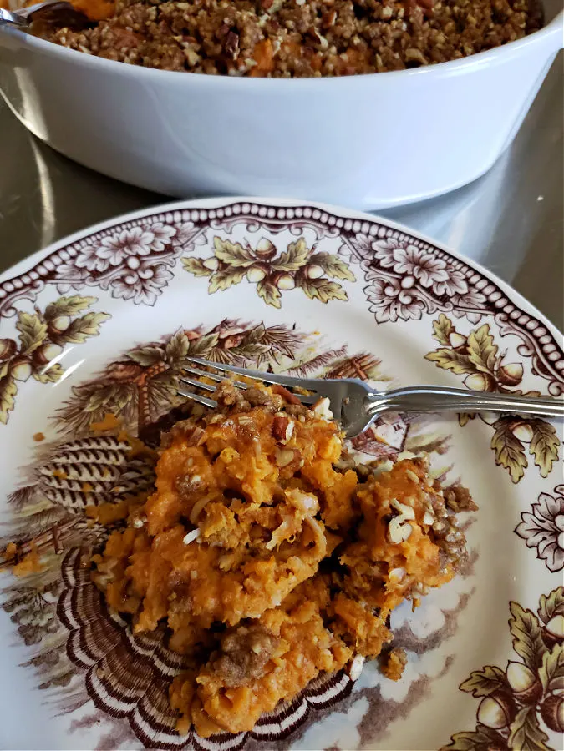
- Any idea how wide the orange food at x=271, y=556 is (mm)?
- 120 mm
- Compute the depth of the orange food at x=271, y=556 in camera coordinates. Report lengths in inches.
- 10.6 in
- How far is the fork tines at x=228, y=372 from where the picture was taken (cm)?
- 32.7 cm
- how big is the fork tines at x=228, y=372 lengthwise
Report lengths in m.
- 0.052 m
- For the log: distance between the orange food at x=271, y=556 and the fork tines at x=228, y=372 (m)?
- 0.085 m
